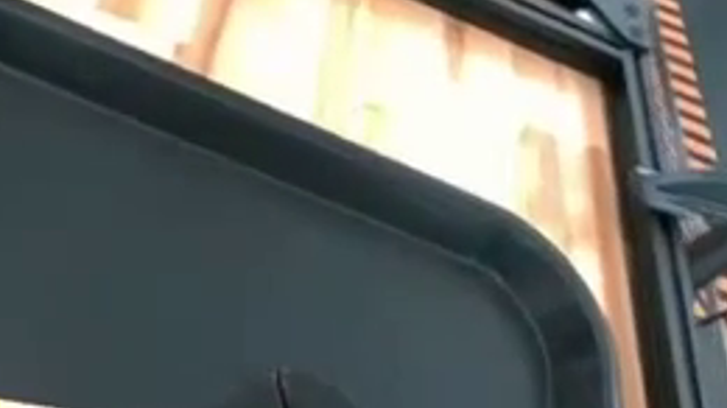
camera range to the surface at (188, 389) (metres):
0.32
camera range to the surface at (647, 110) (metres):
0.54
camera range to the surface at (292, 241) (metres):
0.39
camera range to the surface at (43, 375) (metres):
0.30
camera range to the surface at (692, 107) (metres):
2.23
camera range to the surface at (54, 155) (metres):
0.35
